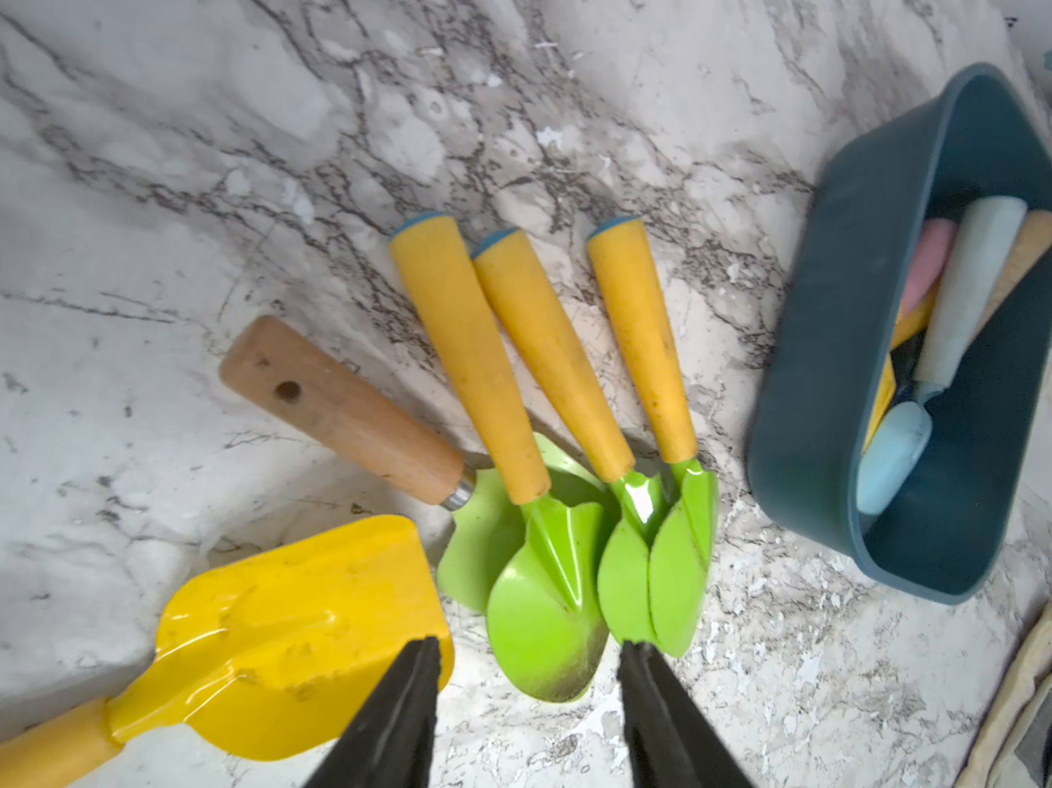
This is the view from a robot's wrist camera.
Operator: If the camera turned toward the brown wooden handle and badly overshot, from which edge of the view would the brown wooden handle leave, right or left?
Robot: right
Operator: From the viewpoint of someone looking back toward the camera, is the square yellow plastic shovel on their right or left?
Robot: right
